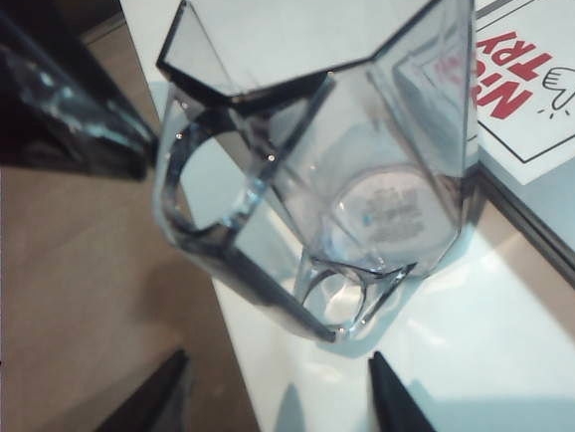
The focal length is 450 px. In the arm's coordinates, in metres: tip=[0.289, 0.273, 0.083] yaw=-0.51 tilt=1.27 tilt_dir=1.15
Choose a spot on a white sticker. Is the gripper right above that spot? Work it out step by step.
White sticker: at (557, 65)
Spot straight below the gripper: below the image
Error right in the image ~ 0.093 m
Error up in the image ~ 0.124 m
Image right, in the arm's axes = (cos(yaw), sin(yaw)) = (cos(-0.51), sin(-0.51)) = (0.873, -0.488)
Image up, in the arm's axes = (-sin(yaw), cos(yaw)) = (0.488, 0.873)
Move = error right * image right + error up * image up = 0.093 * (0.873, -0.488) + 0.124 * (0.488, 0.873) = (0.142, 0.063) m
New position = tip + move = (0.289, 0.273) + (0.142, 0.063) = (0.431, 0.336) m
Distance to move = sqrt(0.142**2 + 0.063**2) = 0.155 m
Lined up (within 0.02 m)? 0.155 >= 0.02, so no
